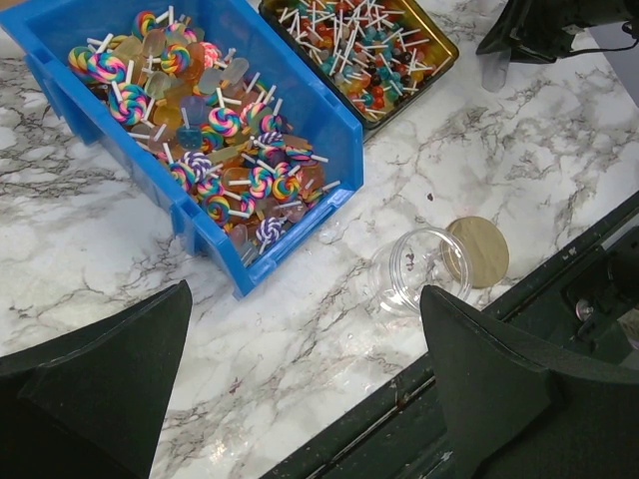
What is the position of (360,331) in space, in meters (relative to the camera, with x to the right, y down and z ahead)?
(0.038, 0.086, 0.388)

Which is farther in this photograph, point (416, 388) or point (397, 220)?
point (397, 220)

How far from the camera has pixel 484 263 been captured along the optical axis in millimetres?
443

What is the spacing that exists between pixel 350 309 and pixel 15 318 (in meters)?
0.282

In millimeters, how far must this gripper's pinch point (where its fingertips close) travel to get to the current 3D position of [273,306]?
224

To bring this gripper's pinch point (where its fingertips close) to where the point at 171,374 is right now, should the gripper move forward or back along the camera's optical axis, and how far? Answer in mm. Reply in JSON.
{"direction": "back", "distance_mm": 19}

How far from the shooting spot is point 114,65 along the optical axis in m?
0.295

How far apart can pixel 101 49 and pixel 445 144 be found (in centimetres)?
37.0

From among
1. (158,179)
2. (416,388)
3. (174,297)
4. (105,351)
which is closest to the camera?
(105,351)

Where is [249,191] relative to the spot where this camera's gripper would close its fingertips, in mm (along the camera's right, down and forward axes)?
(-56, -64, 183)

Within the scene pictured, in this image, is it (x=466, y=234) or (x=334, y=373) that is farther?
(x=466, y=234)

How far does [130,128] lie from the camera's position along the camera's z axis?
311 millimetres

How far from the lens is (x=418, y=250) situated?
0.431 metres

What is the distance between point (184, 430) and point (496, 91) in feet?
1.796

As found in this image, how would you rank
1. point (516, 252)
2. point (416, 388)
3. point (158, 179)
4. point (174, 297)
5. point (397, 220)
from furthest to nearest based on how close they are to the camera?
point (516, 252) > point (397, 220) > point (416, 388) > point (158, 179) > point (174, 297)

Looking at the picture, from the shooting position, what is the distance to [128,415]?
10.2 centimetres

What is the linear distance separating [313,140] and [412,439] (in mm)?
300

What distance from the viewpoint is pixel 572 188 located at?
53.2 cm

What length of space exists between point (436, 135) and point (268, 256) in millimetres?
283

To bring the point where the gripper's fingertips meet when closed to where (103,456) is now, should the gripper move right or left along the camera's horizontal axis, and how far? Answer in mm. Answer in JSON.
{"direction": "left", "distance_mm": 45}

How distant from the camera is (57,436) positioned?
0.075 metres

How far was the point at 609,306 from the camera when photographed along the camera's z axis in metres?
0.487

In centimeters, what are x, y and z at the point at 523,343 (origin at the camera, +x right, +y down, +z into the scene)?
(4.6, 2.3, 8.9)

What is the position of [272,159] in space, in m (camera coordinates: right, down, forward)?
(-0.045, -0.076, 0.348)

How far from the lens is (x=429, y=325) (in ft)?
0.457

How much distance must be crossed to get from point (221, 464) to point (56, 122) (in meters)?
0.330
